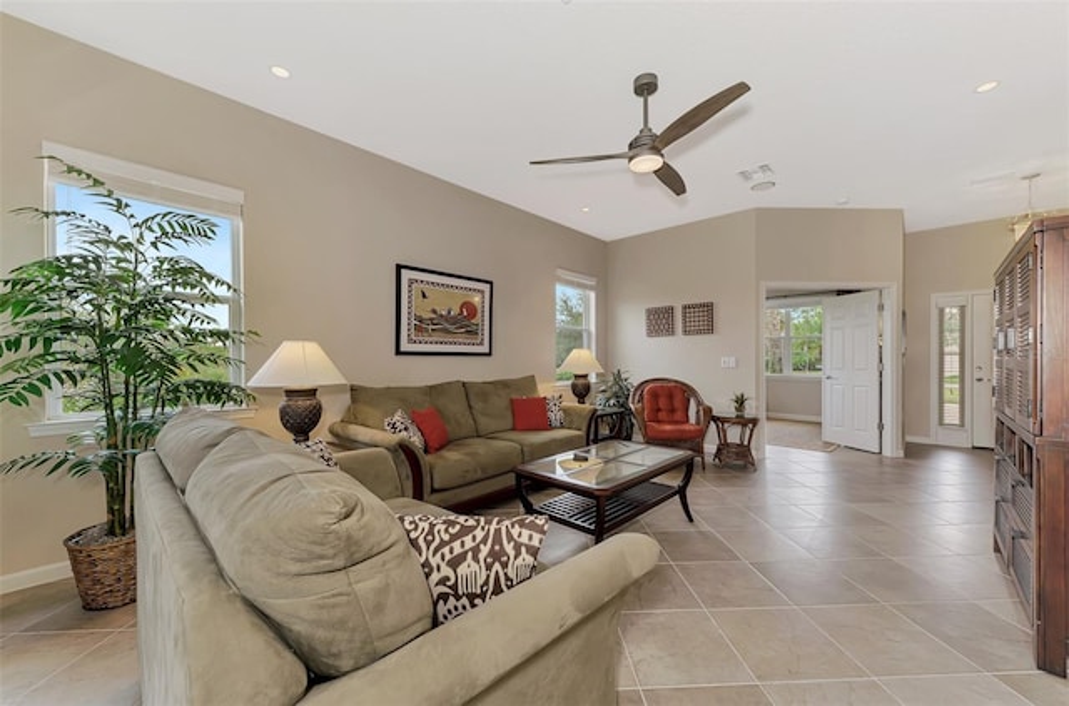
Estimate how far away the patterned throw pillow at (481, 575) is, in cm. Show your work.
Edge pixels: (401, 523), (549, 524)
Real size ≈ 34.7 cm
Apparent size = √((549 - 401)² + (524 - 523)²) = 148 px
Focal length ≈ 420 px
Distance = focal length · real size / apparent size = 420 · 34.7 / 148 = 98.5 cm
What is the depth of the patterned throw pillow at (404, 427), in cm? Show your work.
Edge pixels: (383, 422), (425, 445)
Real size ≈ 34.0 cm
Apparent size = √((425 - 383)² + (445 - 422)²) = 48 px
Distance = focal length · real size / apparent size = 420 · 34.0 / 48 = 297.5 cm
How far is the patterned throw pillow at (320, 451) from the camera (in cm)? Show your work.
Edge pixels: (303, 441), (338, 467)
Real size ≈ 21.3 cm
Apparent size = √((338 - 303)² + (467 - 441)²) = 44 px
Distance = focal length · real size / apparent size = 420 · 21.3 / 44 = 203.3 cm
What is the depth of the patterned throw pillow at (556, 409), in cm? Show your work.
Edge pixels: (553, 394), (557, 428)
Real size ≈ 32.8 cm
Apparent size = √((557 - 553)² + (428 - 394)²) = 34 px
Distance = focal length · real size / apparent size = 420 · 32.8 / 34 = 405.2 cm
